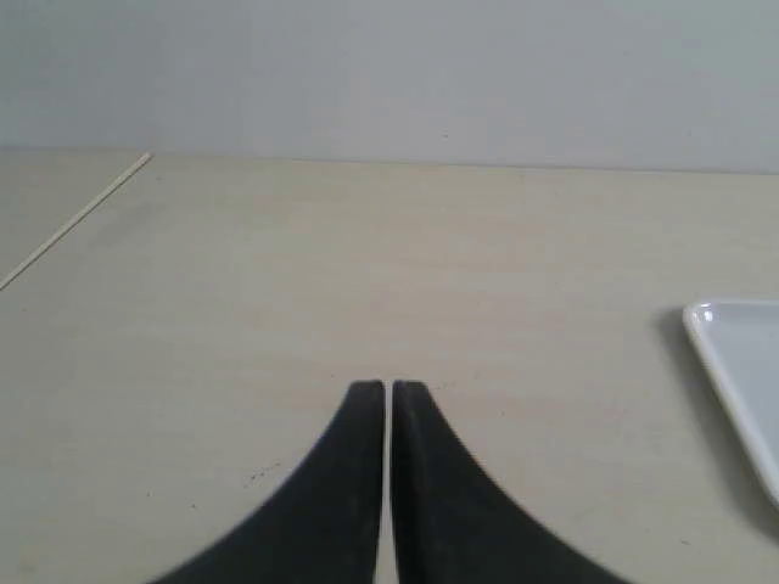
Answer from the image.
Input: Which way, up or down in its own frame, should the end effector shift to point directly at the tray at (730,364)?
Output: down
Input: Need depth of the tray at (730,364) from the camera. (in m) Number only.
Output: 0.389
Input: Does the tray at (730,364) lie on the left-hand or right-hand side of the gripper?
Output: right
